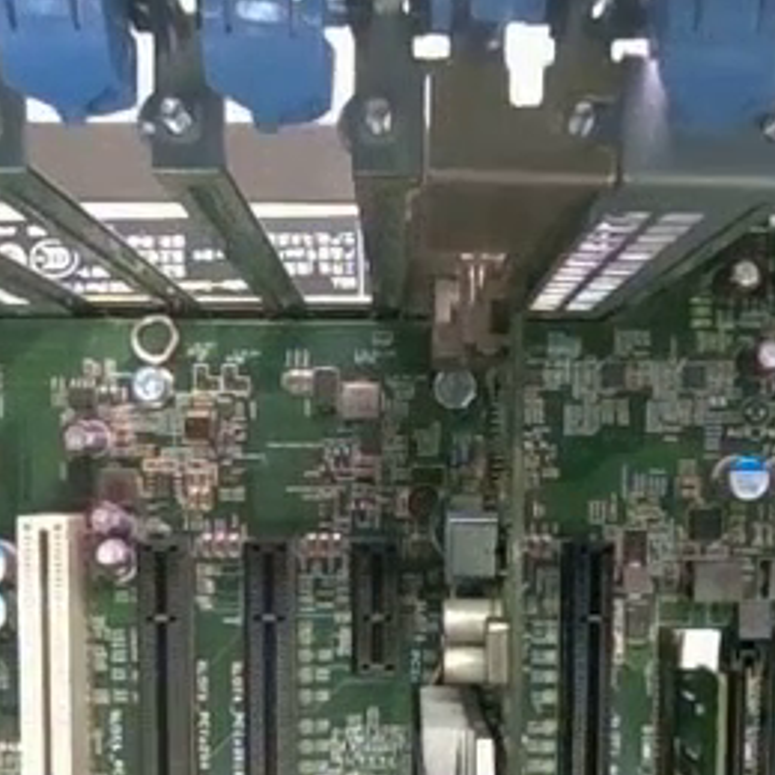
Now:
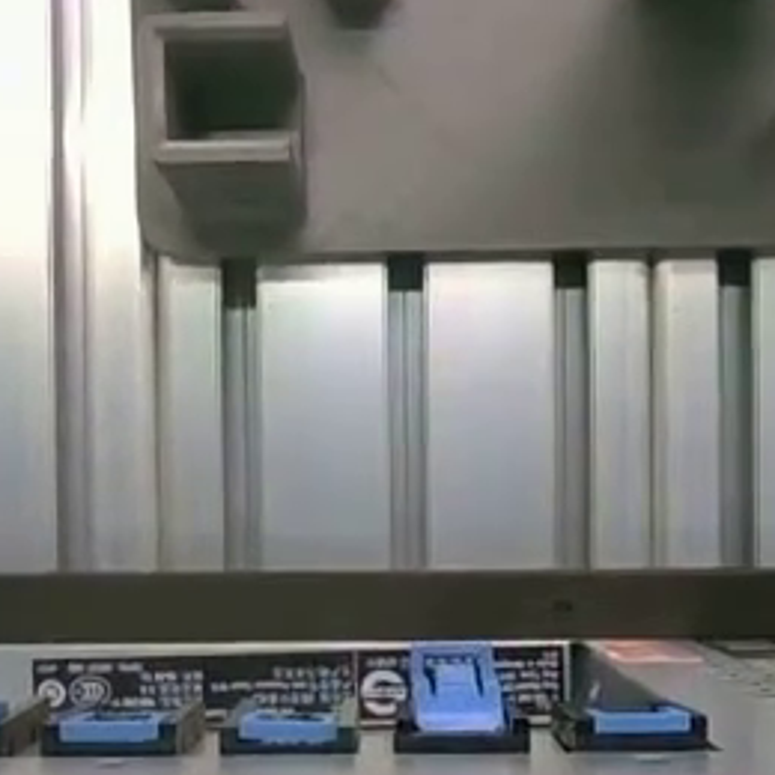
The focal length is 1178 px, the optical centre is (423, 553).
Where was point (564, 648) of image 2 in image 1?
hidden
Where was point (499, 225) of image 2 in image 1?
out of view
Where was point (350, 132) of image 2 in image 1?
out of view
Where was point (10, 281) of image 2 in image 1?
out of view
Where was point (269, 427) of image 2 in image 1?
out of view
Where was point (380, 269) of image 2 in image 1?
out of view
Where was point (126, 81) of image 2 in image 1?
out of view
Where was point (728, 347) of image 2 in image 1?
out of view
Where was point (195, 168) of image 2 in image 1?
out of view
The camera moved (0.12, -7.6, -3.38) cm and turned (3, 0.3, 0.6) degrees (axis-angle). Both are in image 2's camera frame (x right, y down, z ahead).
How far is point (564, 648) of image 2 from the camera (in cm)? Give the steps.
Match in image 1: hidden, so can't triangulate
Estimated depth ≈ 26.6 cm
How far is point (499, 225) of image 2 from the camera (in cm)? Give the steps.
Match in image 1: out of view, so can't triangulate
Estimated depth ≈ 27.8 cm
